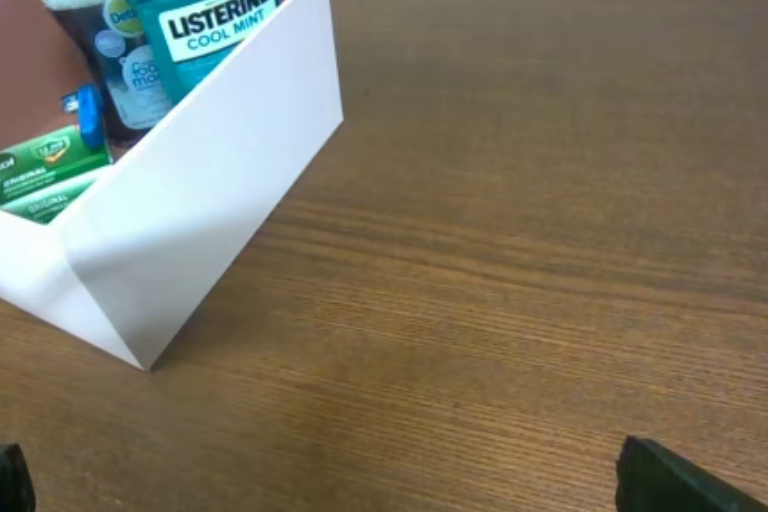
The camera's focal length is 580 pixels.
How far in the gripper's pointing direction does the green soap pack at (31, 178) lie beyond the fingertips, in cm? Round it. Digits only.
23
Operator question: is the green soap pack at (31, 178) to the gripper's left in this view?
Yep.
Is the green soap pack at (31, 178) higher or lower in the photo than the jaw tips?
Higher.
